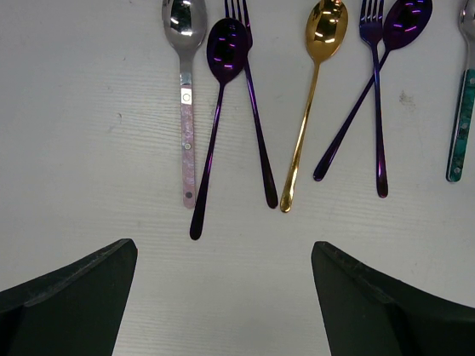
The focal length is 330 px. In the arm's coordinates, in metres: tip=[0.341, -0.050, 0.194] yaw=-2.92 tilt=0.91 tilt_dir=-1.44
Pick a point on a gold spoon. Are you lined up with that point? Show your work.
Gold spoon: pixel (307, 111)
Where the gripper would land if lowered straight down: (210, 231)
Gap right in the image ≈ 0.094 m
Gap up in the image ≈ 0.118 m
Image right, in the arm's axes = (cos(yaw), sin(yaw)) = (cos(-2.92), sin(-2.92)) = (-0.976, -0.220)
Image up, in the arm's axes = (-sin(yaw), cos(yaw)) = (0.220, -0.976)
Move = gap right · image right + gap up · image up = 0.094 · (-0.976, -0.220) + 0.118 · (0.220, -0.976) = (-0.066, -0.136) m
Target = tip + move = (0.341, -0.050) + (-0.066, -0.136) = (0.275, -0.186) m
Length of the move = √((-0.066)² + (-0.136)²) = 0.151 m
Lined up (within 0.02 m)? 0.151 ≥ 0.02, so no
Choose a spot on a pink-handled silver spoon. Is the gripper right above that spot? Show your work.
Pink-handled silver spoon: pixel (186, 128)
Where the gripper would land if lowered straight down: (210, 231)
Gap right in the image ≈ -0.023 m
Gap up in the image ≈ 0.098 m
Image right, in the arm's axes = (cos(yaw), sin(yaw)) = (cos(-2.92), sin(-2.92)) = (-0.976, -0.220)
Image up, in the arm's axes = (-sin(yaw), cos(yaw)) = (0.220, -0.976)
Move = gap right · image right + gap up · image up = -0.023 · (-0.976, -0.220) + 0.098 · (0.220, -0.976) = (0.044, -0.091) m
Target = tip + move = (0.341, -0.050) + (0.044, -0.091) = (0.385, -0.141) m
Length of the move = √(0.044² + (-0.091)²) = 0.101 m
Lined up (within 0.02 m)? 0.101 ≥ 0.02, so no
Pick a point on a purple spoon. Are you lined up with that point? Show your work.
Purple spoon: pixel (218, 111)
Where the gripper would land if lowered straight down: (210, 231)
Gap right in the image ≈ 0.007 m
Gap up in the image ≈ 0.115 m
Image right, in the arm's axes = (cos(yaw), sin(yaw)) = (cos(-2.92), sin(-2.92)) = (-0.976, -0.220)
Image up, in the arm's axes = (-sin(yaw), cos(yaw)) = (0.220, -0.976)
Move = gap right · image right + gap up · image up = 0.007 · (-0.976, -0.220) + 0.115 · (0.220, -0.976) = (0.018, -0.114) m
Target = tip + move = (0.341, -0.050) + (0.018, -0.114) = (0.359, -0.164) m
Length of the move = √(0.018² + (-0.114)²) = 0.115 m
Lined up (within 0.02 m)? 0.115 ≥ 0.02, so no
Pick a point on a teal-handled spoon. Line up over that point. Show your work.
Teal-handled spoon: pixel (465, 111)
Where the gripper would land if lowered straight down: (210, 231)
Gap right in the image ≈ 0.256 m
Gap up in the image ≈ 0.123 m
Image right, in the arm's axes = (cos(yaw), sin(yaw)) = (cos(-2.92), sin(-2.92)) = (-0.976, -0.220)
Image up, in the arm's axes = (-sin(yaw), cos(yaw)) = (0.220, -0.976)
Move = gap right · image right + gap up · image up = 0.256 · (-0.976, -0.220) + 0.123 · (0.220, -0.976) = (-0.223, -0.176) m
Target = tip + move = (0.341, -0.050) + (-0.223, -0.176) = (0.118, -0.226) m
Length of the move = √((-0.223)² + (-0.176)²) = 0.284 m
Already lined up (within 0.02 m)? 0.284 ≥ 0.02, so no
